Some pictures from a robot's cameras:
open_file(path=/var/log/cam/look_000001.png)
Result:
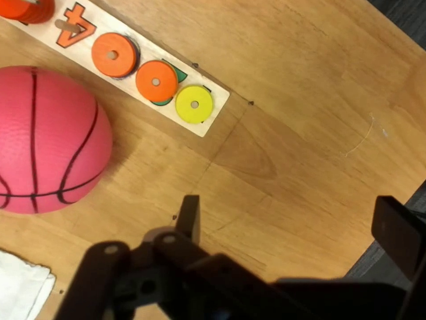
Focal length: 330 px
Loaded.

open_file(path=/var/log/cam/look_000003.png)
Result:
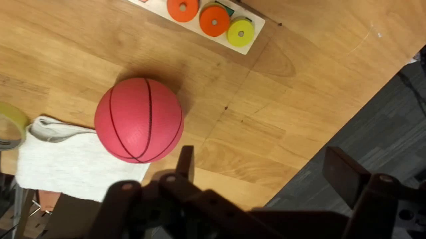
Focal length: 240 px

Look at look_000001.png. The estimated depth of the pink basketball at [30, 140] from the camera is 223 mm.
